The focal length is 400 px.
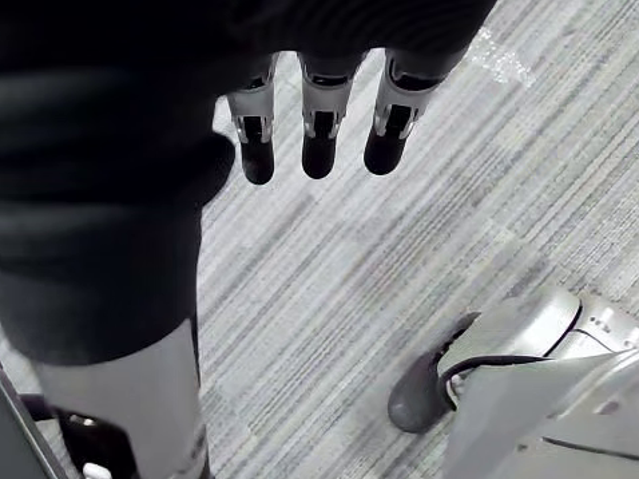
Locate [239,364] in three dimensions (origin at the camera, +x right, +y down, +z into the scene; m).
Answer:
(-0.126, 0.197, 0.626)

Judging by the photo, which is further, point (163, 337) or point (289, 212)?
point (289, 212)

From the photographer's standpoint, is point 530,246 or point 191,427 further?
point 530,246

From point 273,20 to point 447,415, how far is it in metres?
0.578

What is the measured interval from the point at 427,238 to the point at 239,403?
1.231 ft

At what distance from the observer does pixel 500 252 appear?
22.09 inches

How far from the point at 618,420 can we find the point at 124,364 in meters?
0.169

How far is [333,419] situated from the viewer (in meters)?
0.576

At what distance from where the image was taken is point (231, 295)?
0.654 m

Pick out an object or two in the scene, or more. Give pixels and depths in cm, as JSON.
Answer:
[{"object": "grey plank floor", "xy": [568, 170], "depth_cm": 55.8}]

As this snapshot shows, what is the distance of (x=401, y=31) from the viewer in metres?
0.076

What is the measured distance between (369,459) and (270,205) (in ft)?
1.319

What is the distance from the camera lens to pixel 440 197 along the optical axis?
0.592 meters

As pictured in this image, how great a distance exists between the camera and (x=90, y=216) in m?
0.055

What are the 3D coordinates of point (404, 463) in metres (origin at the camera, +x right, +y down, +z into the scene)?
(0.111, 0.296, 0.543)

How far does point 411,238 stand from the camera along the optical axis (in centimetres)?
59.6

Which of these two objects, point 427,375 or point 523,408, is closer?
point 523,408

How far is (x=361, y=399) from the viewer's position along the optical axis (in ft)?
1.877
